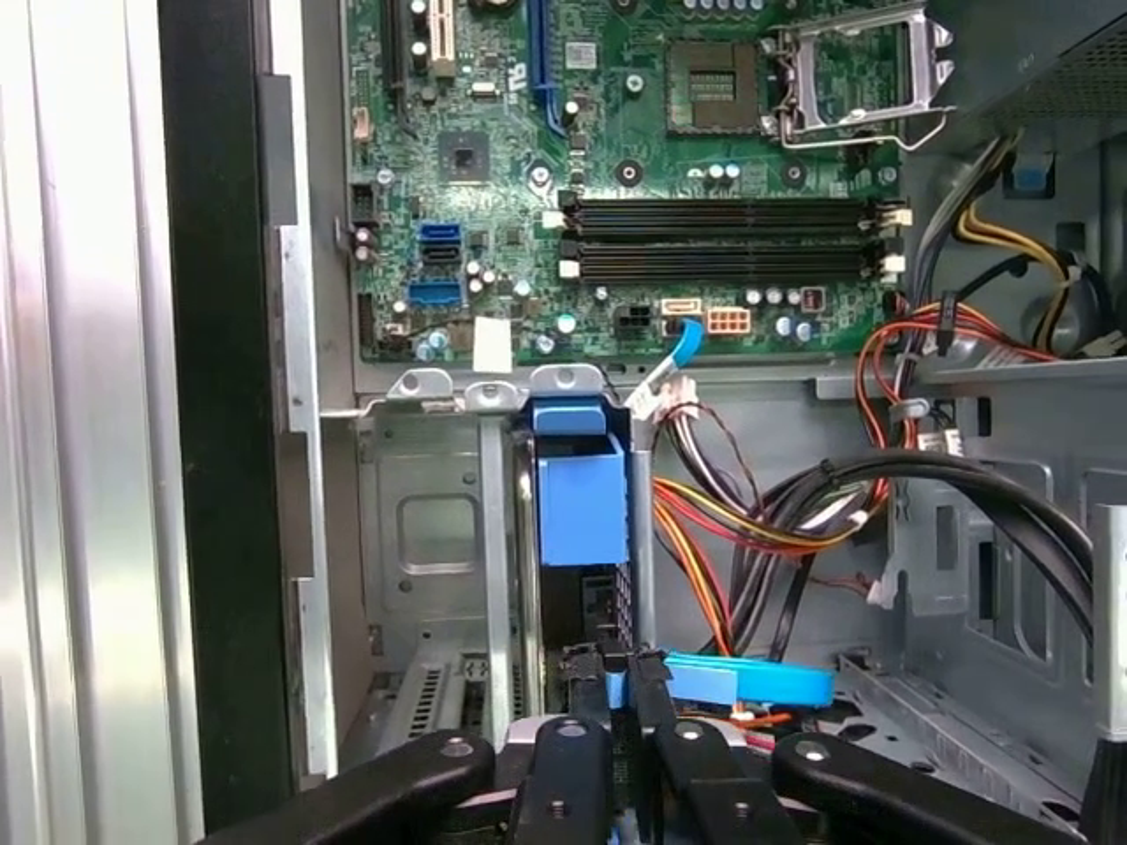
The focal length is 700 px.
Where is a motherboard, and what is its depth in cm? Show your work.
Position in the image: (573, 175)
Opposite edges: (351, 182), (897, 182)
Size in pixels = 897 - 351 = 546 px
Real size ~ 23.9 cm
Depth = focal length * real size / size in pixels = 700 * 23.9 / 546 = 30.6 cm
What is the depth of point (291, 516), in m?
0.149
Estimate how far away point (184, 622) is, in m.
0.312
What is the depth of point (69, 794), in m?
0.310
